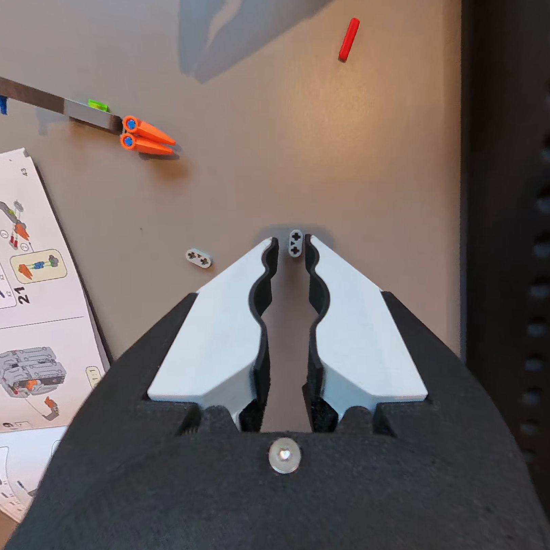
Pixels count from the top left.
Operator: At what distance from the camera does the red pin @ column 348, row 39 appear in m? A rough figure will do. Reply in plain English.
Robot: It's about 0.12 metres away.
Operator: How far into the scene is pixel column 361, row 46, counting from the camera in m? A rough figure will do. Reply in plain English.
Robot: The camera is 0.12 metres from pixel column 361, row 46.
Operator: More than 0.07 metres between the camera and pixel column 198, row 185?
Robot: yes
